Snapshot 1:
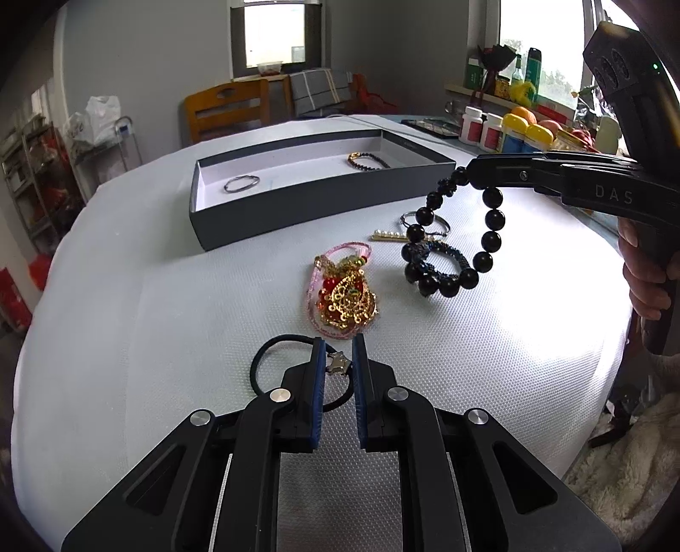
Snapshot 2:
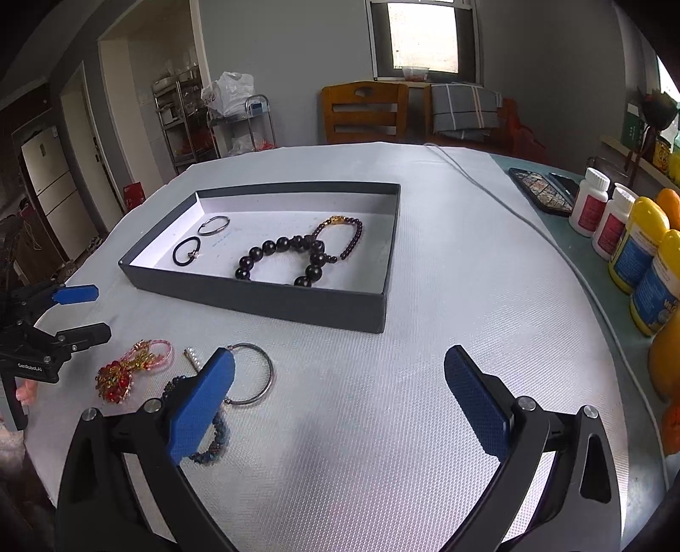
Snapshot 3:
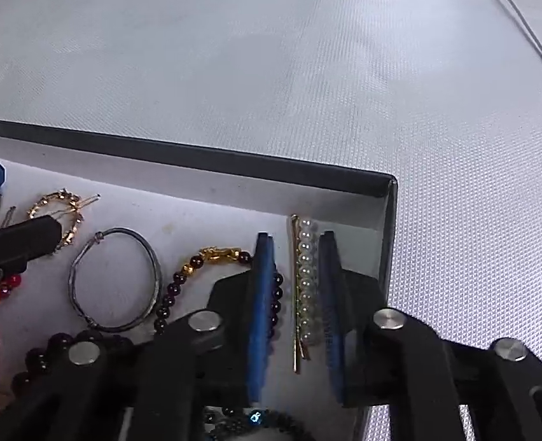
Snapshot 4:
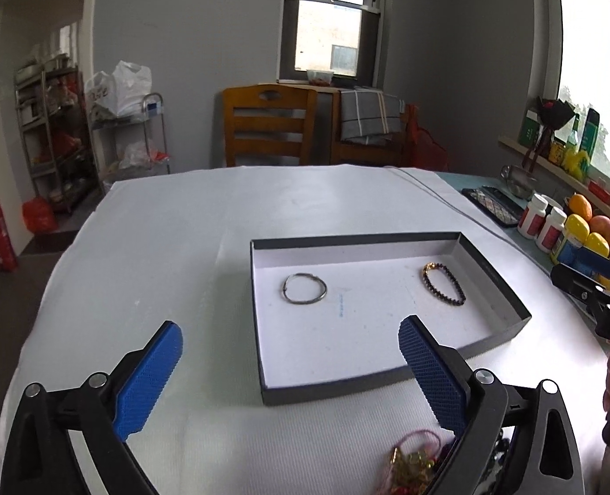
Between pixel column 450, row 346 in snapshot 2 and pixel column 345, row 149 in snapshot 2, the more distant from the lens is pixel column 345, row 149 in snapshot 2.
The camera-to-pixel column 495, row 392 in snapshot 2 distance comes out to 7.0 cm.
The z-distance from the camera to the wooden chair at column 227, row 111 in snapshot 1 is 98.3 cm.
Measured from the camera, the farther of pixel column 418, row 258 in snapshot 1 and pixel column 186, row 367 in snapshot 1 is pixel column 418, row 258 in snapshot 1.
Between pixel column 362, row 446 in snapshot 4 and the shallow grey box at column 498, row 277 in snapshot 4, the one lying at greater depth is the shallow grey box at column 498, row 277 in snapshot 4.
